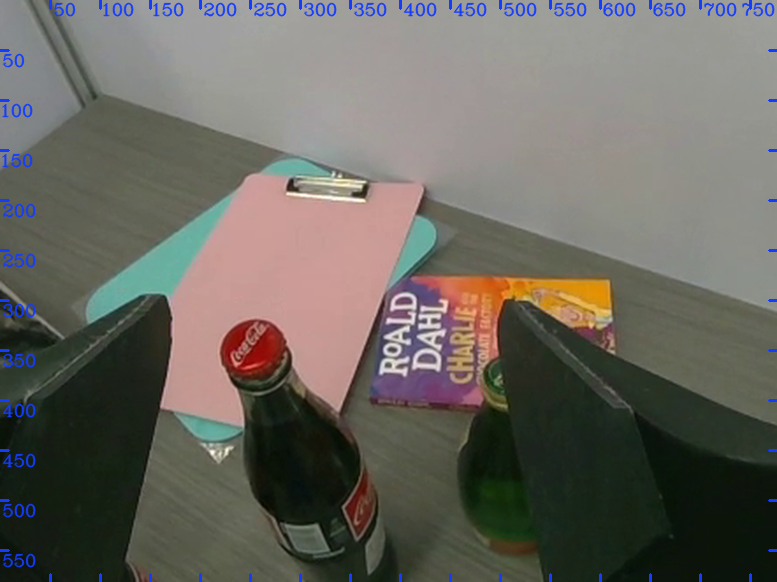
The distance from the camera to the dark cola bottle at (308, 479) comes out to 33.2 cm.
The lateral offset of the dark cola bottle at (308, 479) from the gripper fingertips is 1.5 cm to the left.
